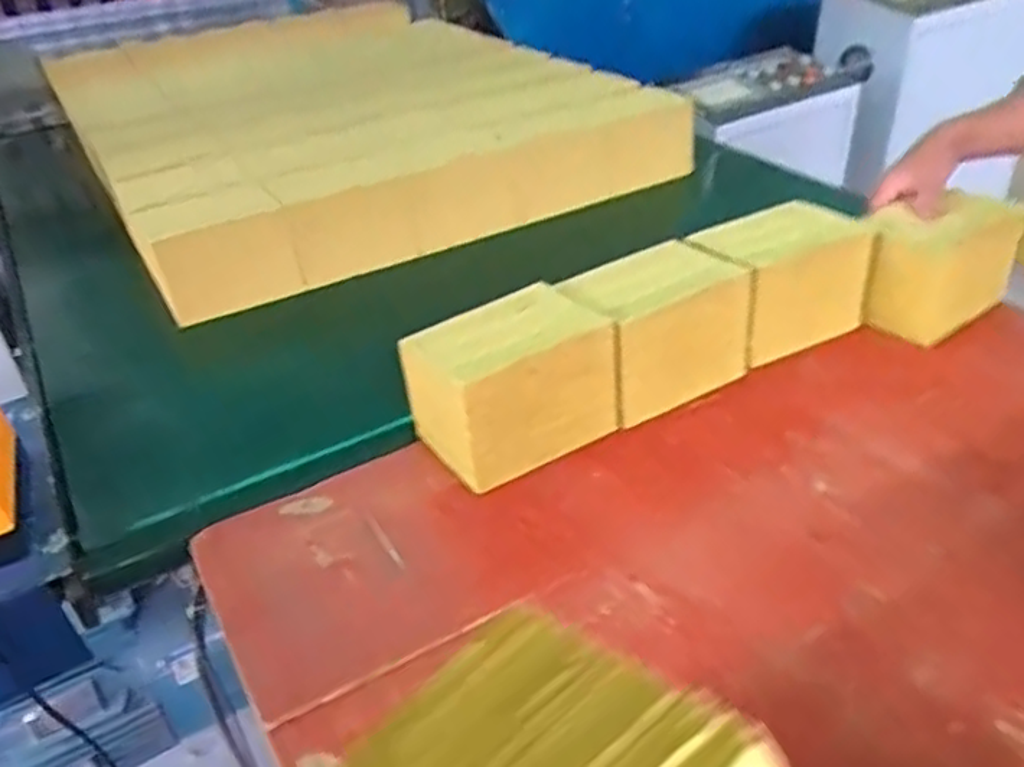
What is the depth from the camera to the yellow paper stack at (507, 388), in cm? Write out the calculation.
Opposite edges: (413, 423), (615, 339)
Actual span across the line of sight ≈ 20.7 cm
Span in the image = sqrt((615 - 413)^2 + (423 - 339)^2) = 219 px
Focal length ≈ 830 px
Depth = focal length * actual span / span in the image = 830 * 20.7 / 219 = 78.5 cm
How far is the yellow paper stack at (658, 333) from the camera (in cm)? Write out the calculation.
Opposite edges: (556, 286), (746, 370)
Actual span across the line of sight ≈ 21.0 cm
Span in the image = sqrt((746 - 556)^2 + (370 - 286)^2) = 208 px
Depth = focal length * actual span / span in the image = 830 * 21.0 / 208 = 83.8 cm
